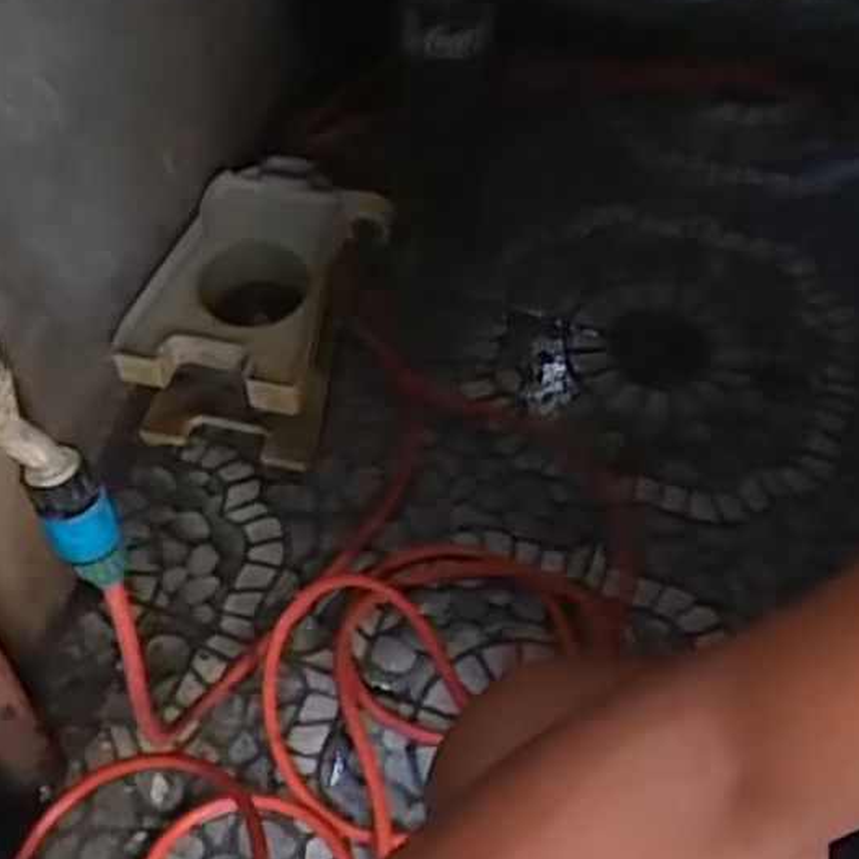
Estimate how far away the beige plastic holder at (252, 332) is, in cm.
102.0
